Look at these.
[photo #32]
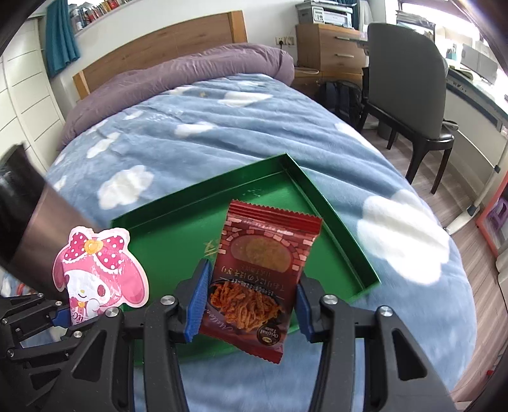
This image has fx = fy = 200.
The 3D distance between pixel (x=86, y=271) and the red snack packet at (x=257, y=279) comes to 13.0 centimetres.
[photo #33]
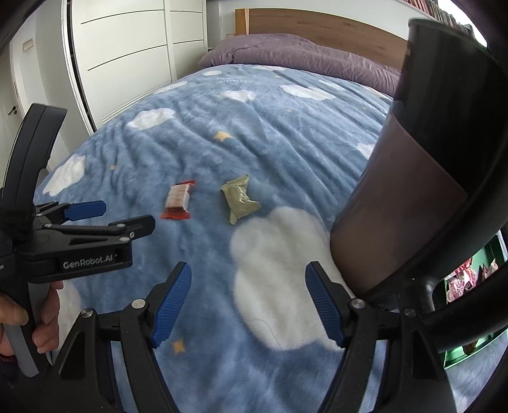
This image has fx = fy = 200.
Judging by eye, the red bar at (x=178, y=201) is 22.5 centimetres from the camera.
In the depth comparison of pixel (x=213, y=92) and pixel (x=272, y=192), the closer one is pixel (x=272, y=192).
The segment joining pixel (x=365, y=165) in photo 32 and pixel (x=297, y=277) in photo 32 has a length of 27.9 centimetres.
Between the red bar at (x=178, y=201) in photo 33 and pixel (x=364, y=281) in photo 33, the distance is 22.2 centimetres.
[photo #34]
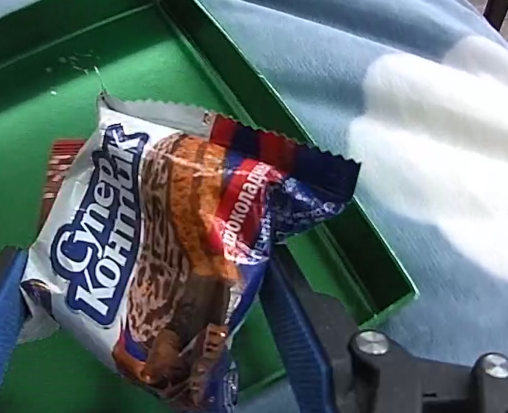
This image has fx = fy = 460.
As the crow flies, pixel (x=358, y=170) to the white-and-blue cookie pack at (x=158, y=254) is 5.0 centimetres.
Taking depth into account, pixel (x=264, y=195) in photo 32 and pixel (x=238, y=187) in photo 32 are 4.3 centimetres apart.
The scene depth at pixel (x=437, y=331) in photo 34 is 16.9 centimetres.
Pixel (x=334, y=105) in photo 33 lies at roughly 44.8 centimetres from the camera.
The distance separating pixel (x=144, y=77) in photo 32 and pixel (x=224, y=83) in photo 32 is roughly 58.3 centimetres.
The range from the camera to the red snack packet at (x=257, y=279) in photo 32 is 9.9 centimetres.
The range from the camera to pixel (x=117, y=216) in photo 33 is 22.6 centimetres.
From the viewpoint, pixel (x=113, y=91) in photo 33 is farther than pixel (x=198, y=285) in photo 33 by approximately 54.4 centimetres.
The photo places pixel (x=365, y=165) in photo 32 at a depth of 28.0 centimetres.
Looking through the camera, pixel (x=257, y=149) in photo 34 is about 10.8 centimetres away.
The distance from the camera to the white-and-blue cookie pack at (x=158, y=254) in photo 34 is 10.2 centimetres.
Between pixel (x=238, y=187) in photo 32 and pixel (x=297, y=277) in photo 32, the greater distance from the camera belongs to pixel (x=238, y=187) in photo 32.
